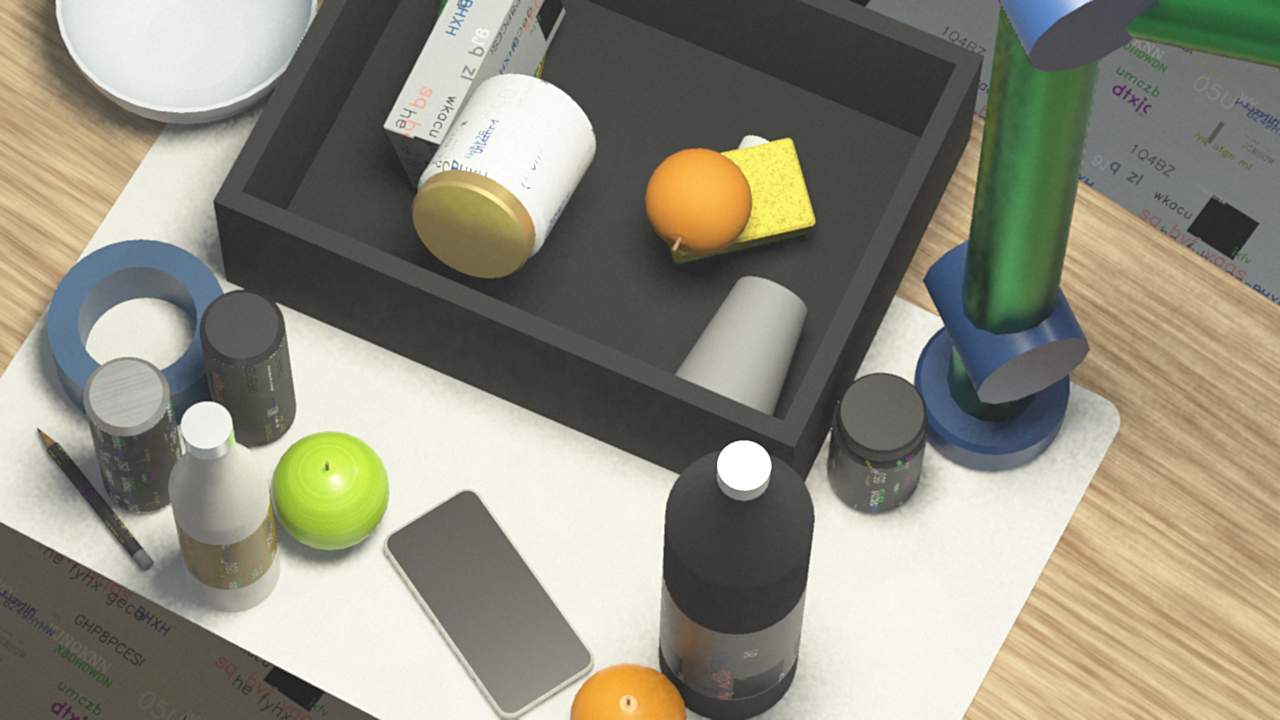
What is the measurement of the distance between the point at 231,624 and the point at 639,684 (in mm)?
272

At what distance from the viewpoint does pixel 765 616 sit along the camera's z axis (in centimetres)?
273.0

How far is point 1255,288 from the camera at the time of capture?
3881 mm

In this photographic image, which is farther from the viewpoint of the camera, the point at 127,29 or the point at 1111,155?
the point at 1111,155

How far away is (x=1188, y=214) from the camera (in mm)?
3909

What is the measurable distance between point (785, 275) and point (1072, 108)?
50.2 centimetres

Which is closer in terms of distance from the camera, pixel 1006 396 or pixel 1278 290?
pixel 1006 396

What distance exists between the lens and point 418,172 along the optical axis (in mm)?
2987

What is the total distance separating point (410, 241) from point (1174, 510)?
0.53m

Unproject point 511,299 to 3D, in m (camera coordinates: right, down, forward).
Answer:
(-0.084, -0.039, 3.004)

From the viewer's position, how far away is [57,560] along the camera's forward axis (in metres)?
3.77

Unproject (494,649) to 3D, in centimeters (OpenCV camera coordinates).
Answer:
(-9.1, 18.2, 289.9)

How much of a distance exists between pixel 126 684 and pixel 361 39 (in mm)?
869

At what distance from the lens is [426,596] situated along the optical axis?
9.557 ft

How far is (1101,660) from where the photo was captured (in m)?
2.91

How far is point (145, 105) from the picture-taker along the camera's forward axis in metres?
2.98

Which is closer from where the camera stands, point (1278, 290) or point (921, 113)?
point (921, 113)
